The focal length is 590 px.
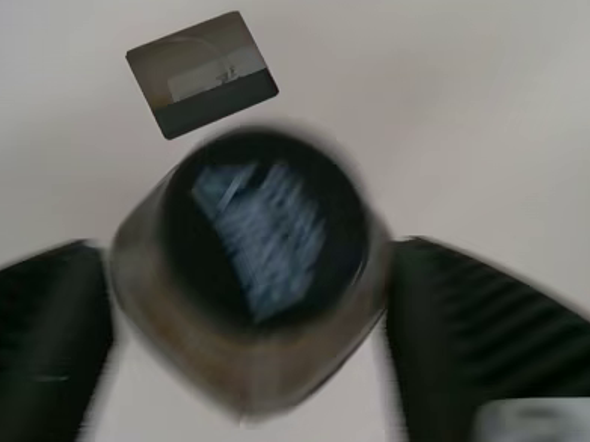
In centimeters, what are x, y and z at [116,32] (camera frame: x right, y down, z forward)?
(-8.8, -9.4, 28.8)

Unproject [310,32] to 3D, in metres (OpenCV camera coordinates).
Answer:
(0.008, -0.097, 0.300)

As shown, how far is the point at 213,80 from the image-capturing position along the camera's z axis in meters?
0.288

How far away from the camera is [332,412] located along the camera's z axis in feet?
0.855

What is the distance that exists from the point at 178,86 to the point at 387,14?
11.6 cm

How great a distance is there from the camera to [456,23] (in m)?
0.311

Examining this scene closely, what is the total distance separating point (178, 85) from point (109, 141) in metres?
0.043

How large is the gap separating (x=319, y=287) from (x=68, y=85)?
0.747ft

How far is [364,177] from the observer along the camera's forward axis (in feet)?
0.940

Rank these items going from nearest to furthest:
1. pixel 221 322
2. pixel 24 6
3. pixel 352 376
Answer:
pixel 221 322
pixel 352 376
pixel 24 6

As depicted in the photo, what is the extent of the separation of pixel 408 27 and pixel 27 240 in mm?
215

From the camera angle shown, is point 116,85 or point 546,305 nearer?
point 546,305

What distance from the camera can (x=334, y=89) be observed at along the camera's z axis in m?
0.295

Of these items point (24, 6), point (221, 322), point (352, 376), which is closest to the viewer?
point (221, 322)

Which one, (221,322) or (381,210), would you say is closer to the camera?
(221,322)

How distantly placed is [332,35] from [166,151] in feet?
0.343

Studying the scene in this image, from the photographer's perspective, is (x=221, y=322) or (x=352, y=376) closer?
(x=221, y=322)

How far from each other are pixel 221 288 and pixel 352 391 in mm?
184

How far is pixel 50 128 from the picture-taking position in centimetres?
27.4

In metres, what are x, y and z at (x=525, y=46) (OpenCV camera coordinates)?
(0.124, -0.094, 0.313)

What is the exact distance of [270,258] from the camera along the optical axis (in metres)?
0.097

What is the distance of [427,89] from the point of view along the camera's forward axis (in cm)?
30.1

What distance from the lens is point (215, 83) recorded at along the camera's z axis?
0.288 m
